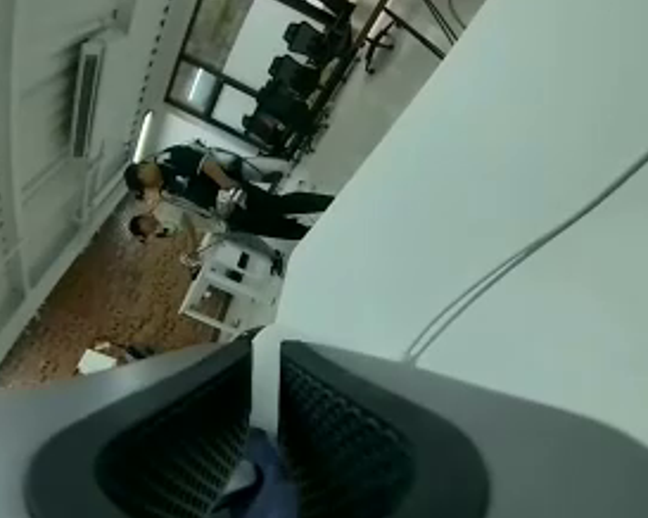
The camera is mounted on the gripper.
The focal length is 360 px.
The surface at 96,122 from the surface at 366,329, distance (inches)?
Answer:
Just about 169.8 in.
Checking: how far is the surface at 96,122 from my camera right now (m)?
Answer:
It's about 3.386 m away.
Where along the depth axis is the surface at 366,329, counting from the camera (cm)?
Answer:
That's 32.7 cm.
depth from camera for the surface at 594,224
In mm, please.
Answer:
About 157 mm.
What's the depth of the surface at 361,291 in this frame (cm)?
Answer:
About 36.5 cm.
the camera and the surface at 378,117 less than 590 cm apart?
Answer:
yes
